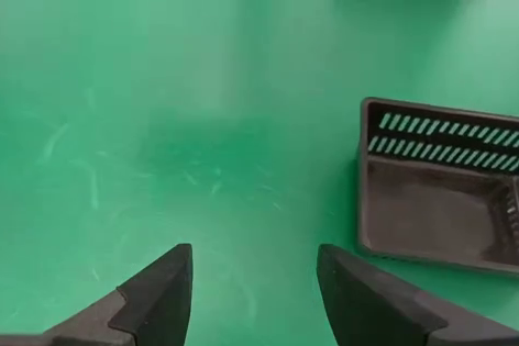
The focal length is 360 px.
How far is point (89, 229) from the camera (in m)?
0.262
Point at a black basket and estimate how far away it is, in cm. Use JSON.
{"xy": [466, 169], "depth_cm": 29.0}
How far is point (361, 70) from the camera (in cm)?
33.1
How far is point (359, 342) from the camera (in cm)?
8.1
